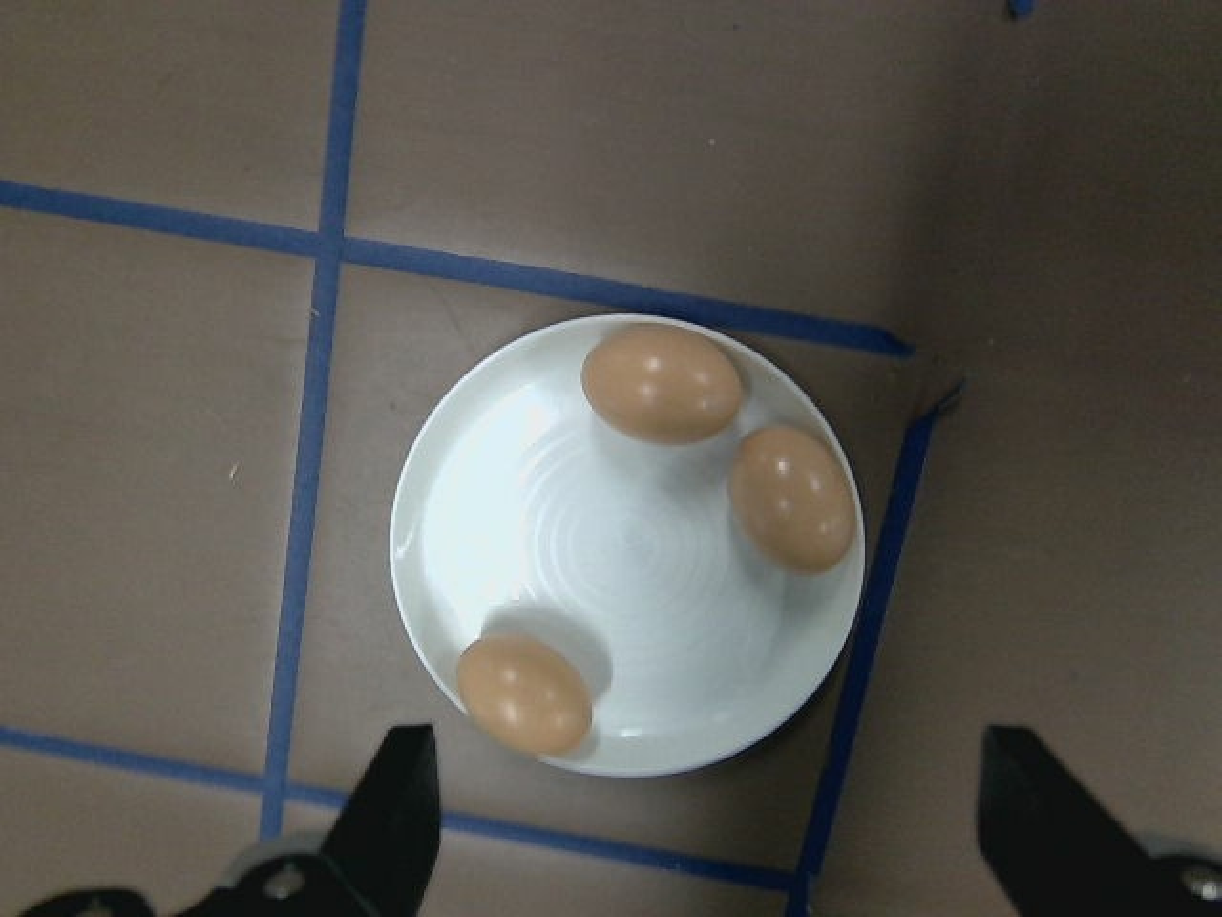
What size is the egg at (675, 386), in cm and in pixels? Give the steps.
True size ~ 5.7 cm
Edges: (585, 364), (739, 403)
Apparent size = sqrt((739 - 585)**2 + (403 - 364)**2) = 159 px
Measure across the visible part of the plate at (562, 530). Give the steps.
True size ~ 18.3 cm
Edges: (428, 420), (830, 667)
Apparent size = sqrt((830 - 428)**2 + (667 - 420)**2) = 472 px
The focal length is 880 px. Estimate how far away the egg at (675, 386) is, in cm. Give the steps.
Depth = focal length * true size / apparent size = 880 * 5.7 / 159 = 31.5 cm
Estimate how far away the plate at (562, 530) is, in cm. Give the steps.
Depth = focal length * true size / apparent size = 880 * 18.3 / 472 = 34.1 cm
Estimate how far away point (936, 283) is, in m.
0.332
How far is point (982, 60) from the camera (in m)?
0.316
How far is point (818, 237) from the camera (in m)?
0.331
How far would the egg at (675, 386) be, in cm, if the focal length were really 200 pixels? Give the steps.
Depth = focal length * true size / apparent size = 200 * 5.7 / 159 = 7.2 cm
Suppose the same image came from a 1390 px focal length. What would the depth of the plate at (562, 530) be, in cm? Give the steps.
Depth = focal length * true size / apparent size = 1390 * 18.3 / 472 = 53.9 cm
